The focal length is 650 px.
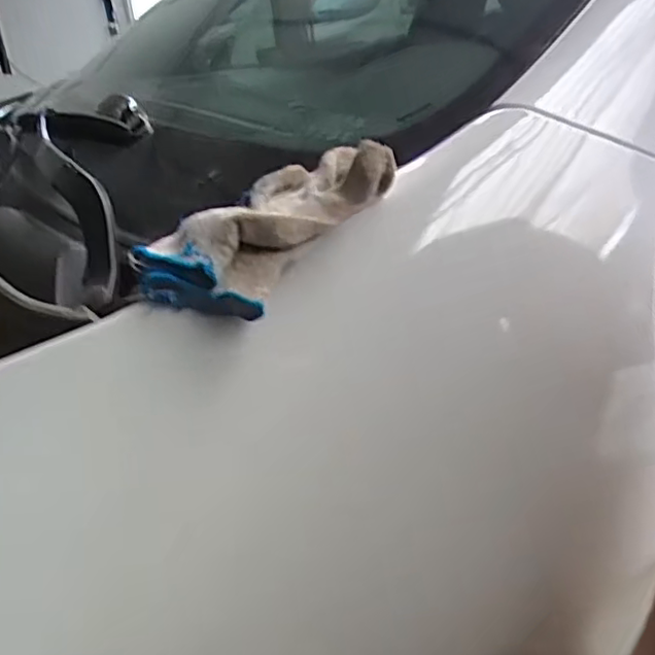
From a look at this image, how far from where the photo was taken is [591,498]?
0.465 meters

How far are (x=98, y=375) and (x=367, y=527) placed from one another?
0.636 ft

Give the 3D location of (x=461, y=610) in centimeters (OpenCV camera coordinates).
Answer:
(8.3, 17.7, 42.5)

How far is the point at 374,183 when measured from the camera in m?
0.380

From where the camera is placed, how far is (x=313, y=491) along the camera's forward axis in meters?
0.417

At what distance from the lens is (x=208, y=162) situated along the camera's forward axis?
584mm

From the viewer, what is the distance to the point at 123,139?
74.1cm

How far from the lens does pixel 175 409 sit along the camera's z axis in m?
0.385

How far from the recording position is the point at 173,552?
38.6cm

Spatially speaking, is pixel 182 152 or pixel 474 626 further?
pixel 182 152

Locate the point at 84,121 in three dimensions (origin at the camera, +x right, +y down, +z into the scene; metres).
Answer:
(-0.311, -0.265, 0.807)

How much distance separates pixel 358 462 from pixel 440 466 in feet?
0.188

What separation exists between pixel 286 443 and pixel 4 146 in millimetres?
776

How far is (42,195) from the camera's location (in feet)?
2.476

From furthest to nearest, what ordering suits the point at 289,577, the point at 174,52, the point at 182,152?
the point at 174,52, the point at 182,152, the point at 289,577

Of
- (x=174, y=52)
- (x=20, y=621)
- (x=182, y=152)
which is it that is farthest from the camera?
(x=174, y=52)

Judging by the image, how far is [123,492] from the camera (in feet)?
1.242

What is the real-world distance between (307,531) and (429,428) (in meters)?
0.105

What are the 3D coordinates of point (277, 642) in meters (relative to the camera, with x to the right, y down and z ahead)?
(-0.030, 0.182, 0.387)

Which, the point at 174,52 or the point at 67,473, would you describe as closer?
the point at 67,473

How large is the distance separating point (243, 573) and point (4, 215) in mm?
541
